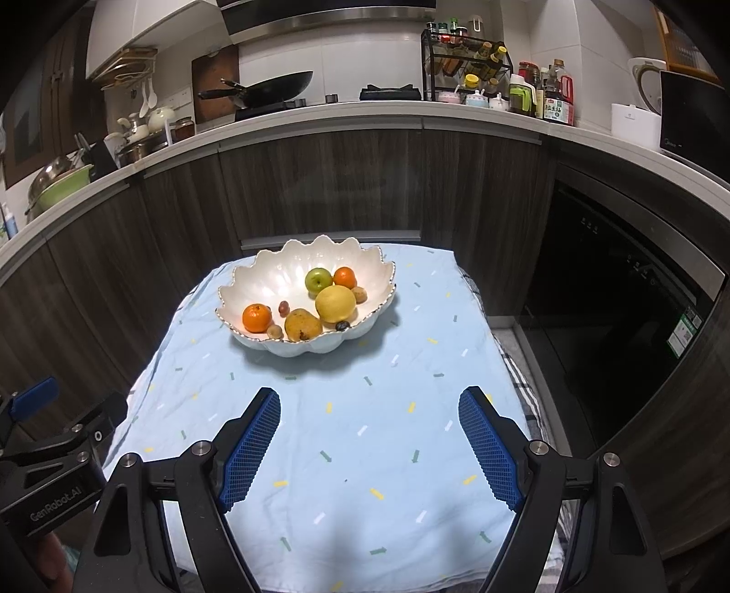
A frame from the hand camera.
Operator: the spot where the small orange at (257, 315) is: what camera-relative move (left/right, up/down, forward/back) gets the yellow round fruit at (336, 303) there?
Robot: left by 12.0 centimetres, down by 1.8 centimetres and back by 0.5 centimetres
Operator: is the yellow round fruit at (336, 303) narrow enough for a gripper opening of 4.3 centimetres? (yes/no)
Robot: no
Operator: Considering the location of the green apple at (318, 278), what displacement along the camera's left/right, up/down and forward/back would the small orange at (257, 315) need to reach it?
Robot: right by 8.3 centimetres, up by 6.1 centimetres and forward by 6.0 centimetres
